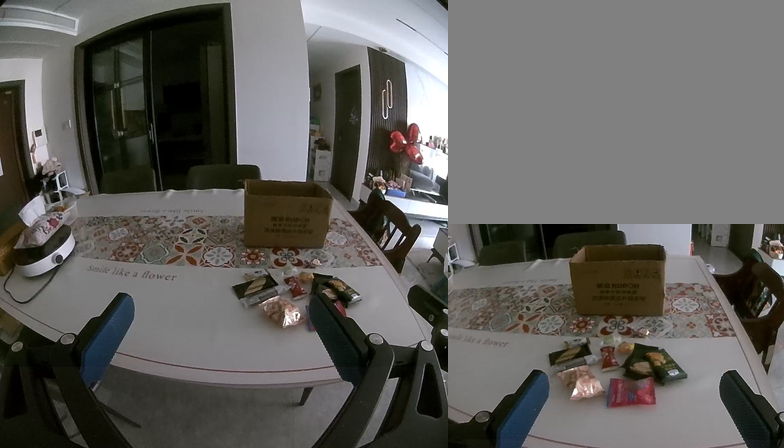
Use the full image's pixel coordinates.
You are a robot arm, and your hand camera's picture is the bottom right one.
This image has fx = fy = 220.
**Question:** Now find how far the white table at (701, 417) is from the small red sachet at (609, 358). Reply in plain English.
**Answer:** A string stretched from the small red sachet at (609, 358) to the white table at (701, 417) would measure 20 centimeters.

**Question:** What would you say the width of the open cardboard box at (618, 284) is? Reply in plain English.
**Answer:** The real width of the open cardboard box at (618, 284) is roughly 23 centimeters.

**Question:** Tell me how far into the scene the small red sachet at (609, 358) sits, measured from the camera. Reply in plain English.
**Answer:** From where the picture was taken, the small red sachet at (609, 358) is about 41 centimeters away.

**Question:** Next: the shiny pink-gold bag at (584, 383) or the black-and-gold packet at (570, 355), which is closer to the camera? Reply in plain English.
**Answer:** The shiny pink-gold bag at (584, 383) and the black-and-gold packet at (570, 355) differ in depth, and the closer of them is the shiny pink-gold bag.

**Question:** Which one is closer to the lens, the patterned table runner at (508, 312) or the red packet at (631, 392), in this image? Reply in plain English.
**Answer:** Between the patterned table runner at (508, 312) and the red packet at (631, 392), the one closer to the camera is the red packet.

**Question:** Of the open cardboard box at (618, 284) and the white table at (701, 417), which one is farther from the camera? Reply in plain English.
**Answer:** Checking the white table at (701, 417) against the open cardboard box at (618, 284), the farther from the camera turns out to be the open cardboard box.

